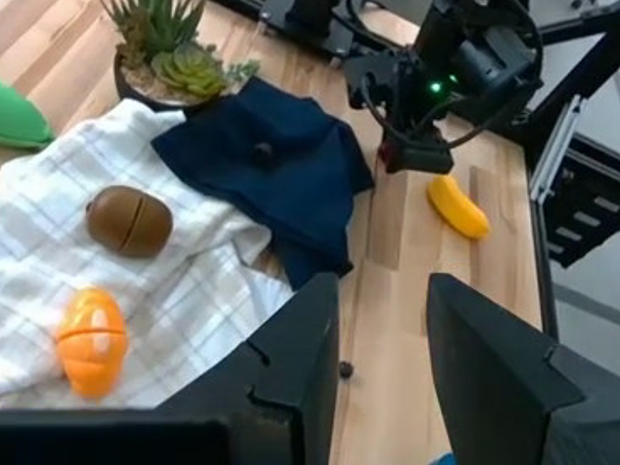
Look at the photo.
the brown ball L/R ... left
